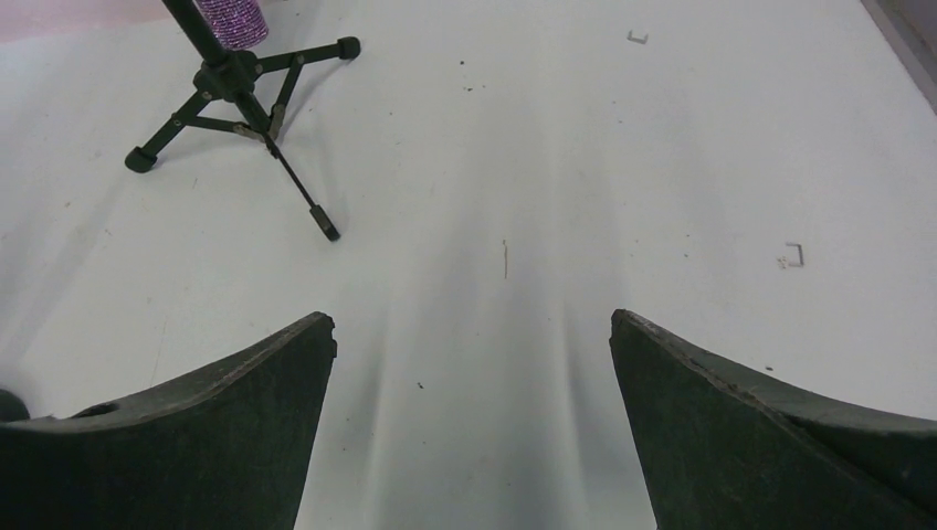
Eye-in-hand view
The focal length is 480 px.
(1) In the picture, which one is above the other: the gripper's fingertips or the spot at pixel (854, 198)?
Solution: the spot at pixel (854, 198)
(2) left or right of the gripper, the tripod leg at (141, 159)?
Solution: left
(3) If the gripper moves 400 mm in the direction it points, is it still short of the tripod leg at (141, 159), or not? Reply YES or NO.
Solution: NO
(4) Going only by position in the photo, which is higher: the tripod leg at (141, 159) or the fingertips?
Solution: the tripod leg at (141, 159)
